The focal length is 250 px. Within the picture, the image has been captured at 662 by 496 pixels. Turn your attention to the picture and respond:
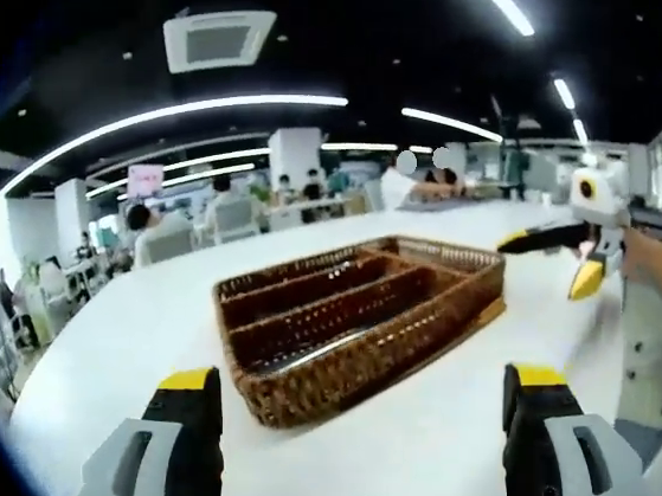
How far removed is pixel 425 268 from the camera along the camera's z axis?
30.9cm

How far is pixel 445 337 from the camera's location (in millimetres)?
220

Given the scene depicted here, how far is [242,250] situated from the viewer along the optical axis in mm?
824

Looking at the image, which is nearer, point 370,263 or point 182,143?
point 370,263

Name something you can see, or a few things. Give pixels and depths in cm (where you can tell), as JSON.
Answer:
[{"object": "white table", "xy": [126, 337]}, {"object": "brown wicker tray", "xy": [338, 388], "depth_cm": 16.5}]

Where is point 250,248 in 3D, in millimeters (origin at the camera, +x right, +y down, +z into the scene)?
(-279, -2, 838)

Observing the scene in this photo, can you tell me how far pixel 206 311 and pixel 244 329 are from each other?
0.201 m

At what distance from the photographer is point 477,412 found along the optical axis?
0.129 m

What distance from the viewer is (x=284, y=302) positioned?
31.5cm

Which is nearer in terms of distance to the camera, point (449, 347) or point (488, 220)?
point (449, 347)

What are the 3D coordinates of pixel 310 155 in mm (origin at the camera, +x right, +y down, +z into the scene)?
(-348, -1531, 3959)

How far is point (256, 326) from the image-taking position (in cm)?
21.7

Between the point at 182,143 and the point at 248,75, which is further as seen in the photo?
the point at 182,143

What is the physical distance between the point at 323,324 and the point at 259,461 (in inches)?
6.00

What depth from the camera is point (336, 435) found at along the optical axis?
5.49 inches

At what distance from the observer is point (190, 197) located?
409.1 centimetres

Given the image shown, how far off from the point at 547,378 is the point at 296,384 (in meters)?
0.144

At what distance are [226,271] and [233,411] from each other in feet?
1.500
